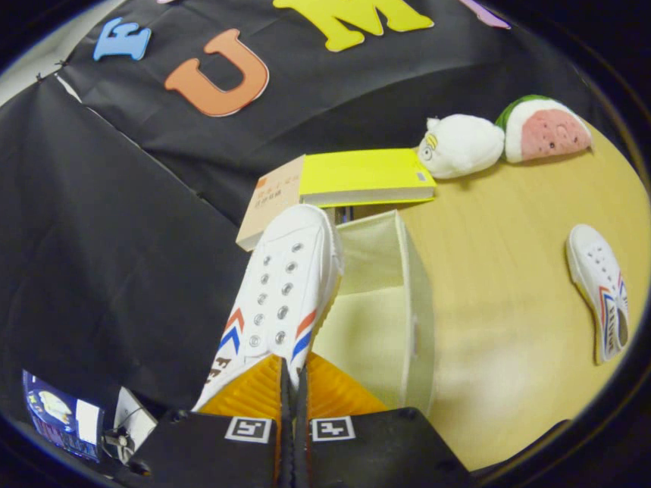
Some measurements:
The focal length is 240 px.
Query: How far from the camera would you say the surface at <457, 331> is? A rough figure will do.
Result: That's 11 in.
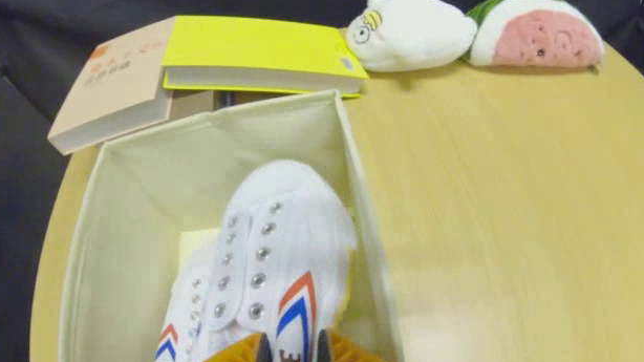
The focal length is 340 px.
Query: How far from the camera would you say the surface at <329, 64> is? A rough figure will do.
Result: That's 17 in.
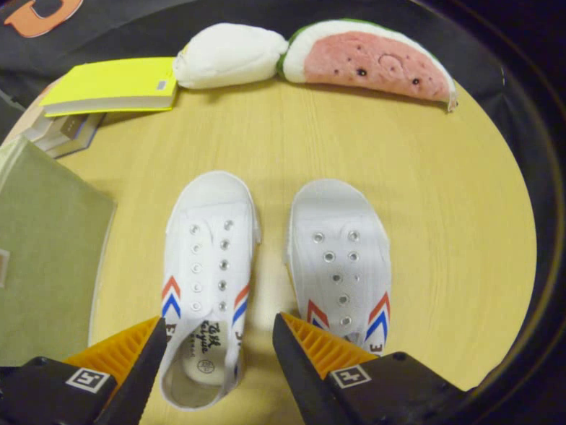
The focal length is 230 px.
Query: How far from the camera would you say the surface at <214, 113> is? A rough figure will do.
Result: That's 13 in.
